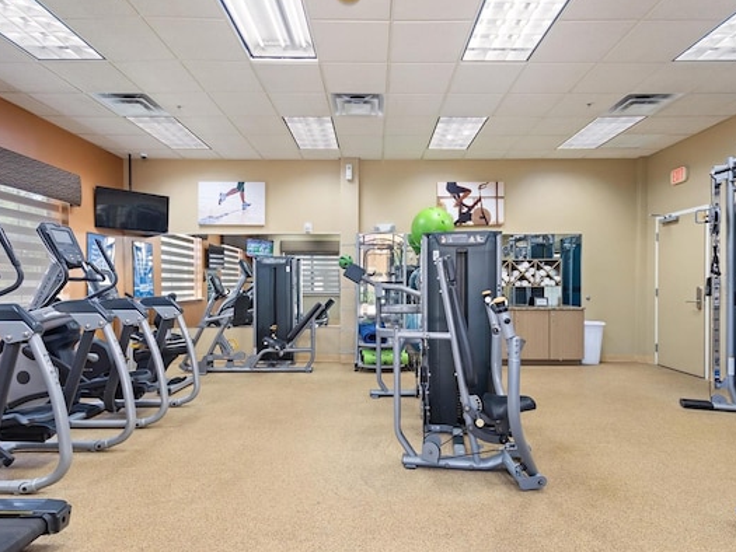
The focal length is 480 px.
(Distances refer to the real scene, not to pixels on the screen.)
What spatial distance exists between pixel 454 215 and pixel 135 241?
4.96 metres

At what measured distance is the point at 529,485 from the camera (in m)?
2.86

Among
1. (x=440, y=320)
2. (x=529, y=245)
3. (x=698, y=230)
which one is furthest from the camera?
(x=529, y=245)

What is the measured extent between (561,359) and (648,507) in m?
4.84

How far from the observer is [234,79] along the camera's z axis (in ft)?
15.0

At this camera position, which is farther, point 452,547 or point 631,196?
point 631,196

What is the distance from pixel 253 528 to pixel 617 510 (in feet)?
6.31

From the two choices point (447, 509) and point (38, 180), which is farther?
point (38, 180)

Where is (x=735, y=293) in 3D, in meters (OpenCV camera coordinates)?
(3.57, 0.17, 4.92)

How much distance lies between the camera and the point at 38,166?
5350 mm

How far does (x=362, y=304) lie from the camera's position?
6.98 metres

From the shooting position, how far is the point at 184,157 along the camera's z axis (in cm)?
741

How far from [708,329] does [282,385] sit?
530 centimetres

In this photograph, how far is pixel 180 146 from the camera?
22.3ft

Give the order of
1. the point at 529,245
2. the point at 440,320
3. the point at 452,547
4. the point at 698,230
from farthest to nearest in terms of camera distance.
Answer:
the point at 529,245
the point at 698,230
the point at 440,320
the point at 452,547

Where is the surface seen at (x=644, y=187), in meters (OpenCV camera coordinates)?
(4.21, -1.36, 7.66)

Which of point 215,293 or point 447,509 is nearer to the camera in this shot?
point 447,509

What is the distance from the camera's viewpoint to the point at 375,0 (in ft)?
11.0

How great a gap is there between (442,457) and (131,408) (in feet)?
7.11

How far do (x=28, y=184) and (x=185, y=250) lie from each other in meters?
2.62

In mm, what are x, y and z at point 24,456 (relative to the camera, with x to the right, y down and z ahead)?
(-2411, 1264, 3228)

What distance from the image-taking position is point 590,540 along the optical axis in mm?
2343

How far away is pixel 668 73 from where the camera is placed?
4695mm
